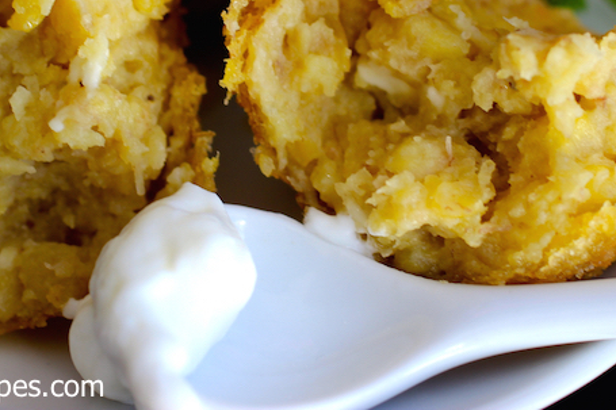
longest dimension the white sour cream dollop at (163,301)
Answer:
1.0 in
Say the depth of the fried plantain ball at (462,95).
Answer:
6.0 in
